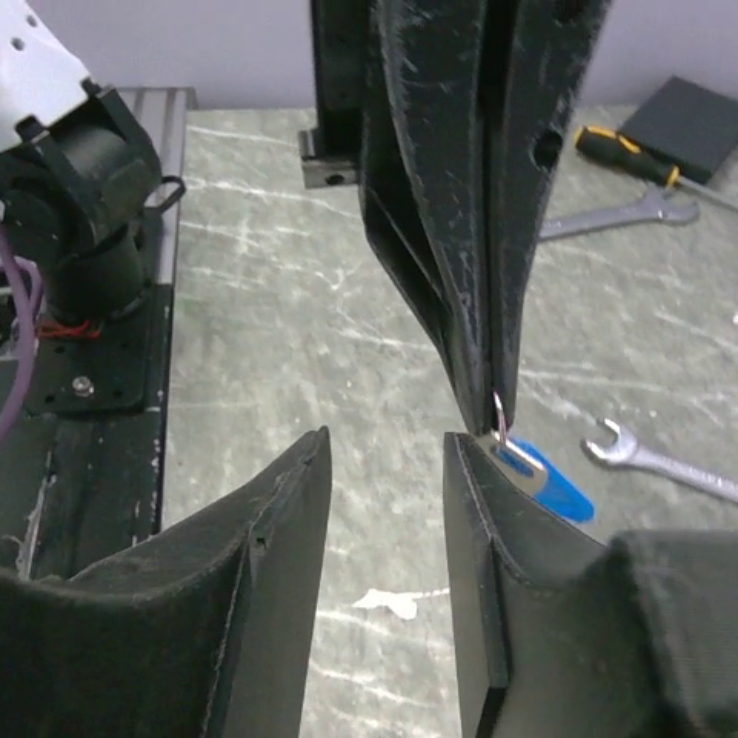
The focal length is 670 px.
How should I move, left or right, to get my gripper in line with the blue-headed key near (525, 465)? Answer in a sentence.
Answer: Relative to the end effector, the blue-headed key near (525, 465) falls on the right.
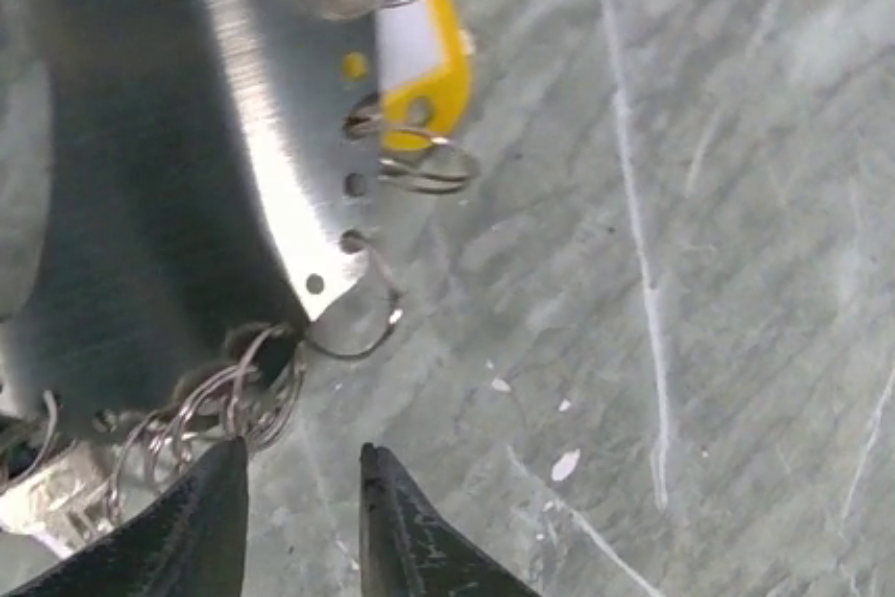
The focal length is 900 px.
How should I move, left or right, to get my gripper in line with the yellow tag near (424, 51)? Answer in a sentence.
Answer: Relative to the end effector, the yellow tag near (424, 51) falls on the right.
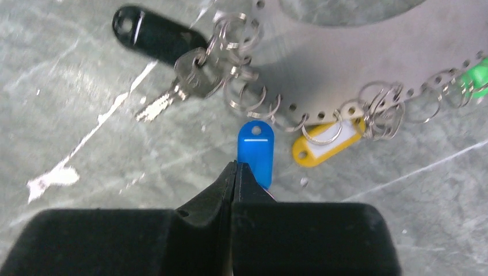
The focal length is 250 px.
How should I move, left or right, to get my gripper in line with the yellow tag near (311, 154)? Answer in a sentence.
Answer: Relative to the end effector, the yellow tag near (311, 154) falls on the right.
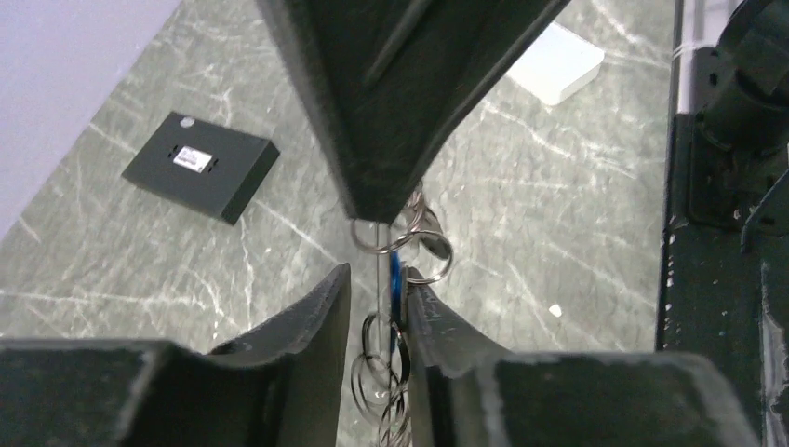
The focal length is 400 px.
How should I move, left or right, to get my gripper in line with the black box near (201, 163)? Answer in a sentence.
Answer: Relative to the end effector, the black box near (201, 163) falls on the left.
